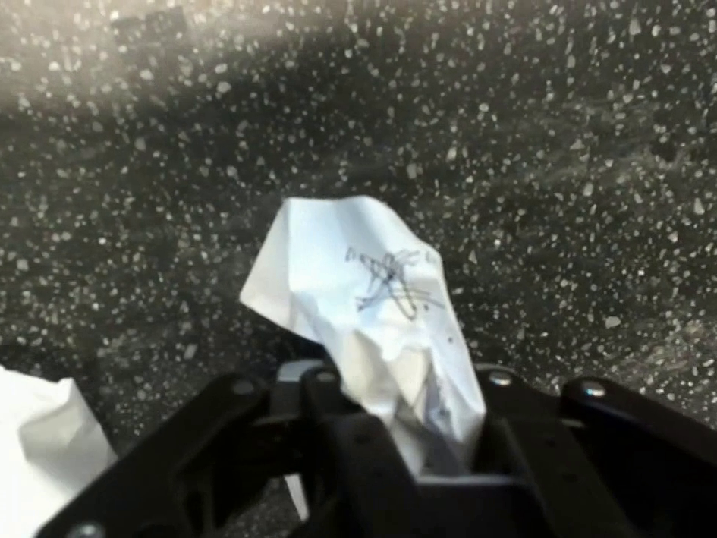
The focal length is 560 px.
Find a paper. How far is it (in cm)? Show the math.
Pixel: (345, 283)
Edge pixels: (339, 371), (442, 269)
Span in pixels = √((442 - 339)² + (371 - 269)²) = 145 px
True span ≈ 3.5 cm
Distance = focal length × true span / span in pixels = 560 × 3.5 / 145 = 13.5 cm
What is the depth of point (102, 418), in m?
0.18
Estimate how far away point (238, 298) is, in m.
0.17
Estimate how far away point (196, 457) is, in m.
0.10
